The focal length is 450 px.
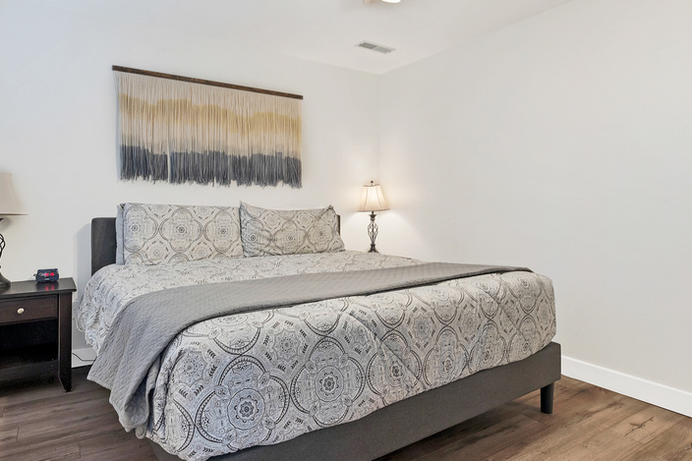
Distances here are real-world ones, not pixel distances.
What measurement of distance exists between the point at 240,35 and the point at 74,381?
2660mm

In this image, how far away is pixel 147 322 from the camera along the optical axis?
1.52 meters

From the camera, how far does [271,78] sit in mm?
3825

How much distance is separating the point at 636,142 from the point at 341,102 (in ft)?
8.12

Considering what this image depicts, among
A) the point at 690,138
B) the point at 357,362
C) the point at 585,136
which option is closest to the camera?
the point at 357,362

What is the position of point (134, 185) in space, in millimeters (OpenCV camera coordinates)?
(-1519, -326, 3201)

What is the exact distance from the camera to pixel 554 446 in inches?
80.7

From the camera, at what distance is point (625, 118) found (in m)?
2.68

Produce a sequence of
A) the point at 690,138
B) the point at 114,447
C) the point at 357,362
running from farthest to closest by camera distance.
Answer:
the point at 690,138 → the point at 114,447 → the point at 357,362

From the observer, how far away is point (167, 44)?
3308 millimetres

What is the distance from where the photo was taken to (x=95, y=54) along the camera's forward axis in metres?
3.05

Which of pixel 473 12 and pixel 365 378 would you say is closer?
pixel 365 378

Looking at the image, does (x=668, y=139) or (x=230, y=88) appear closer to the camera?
(x=668, y=139)

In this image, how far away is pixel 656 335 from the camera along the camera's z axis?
2588 millimetres

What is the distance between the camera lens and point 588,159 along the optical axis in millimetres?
2854

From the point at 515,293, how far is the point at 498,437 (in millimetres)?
671

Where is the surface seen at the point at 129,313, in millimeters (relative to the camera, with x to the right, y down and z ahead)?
(-855, 324, 1769)

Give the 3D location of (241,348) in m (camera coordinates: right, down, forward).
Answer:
(-0.30, 0.33, 1.29)

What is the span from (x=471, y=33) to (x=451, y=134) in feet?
2.52

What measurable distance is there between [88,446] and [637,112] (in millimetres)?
3306

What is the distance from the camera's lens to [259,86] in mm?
3764

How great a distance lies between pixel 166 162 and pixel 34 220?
91cm

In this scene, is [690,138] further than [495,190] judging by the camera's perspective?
No
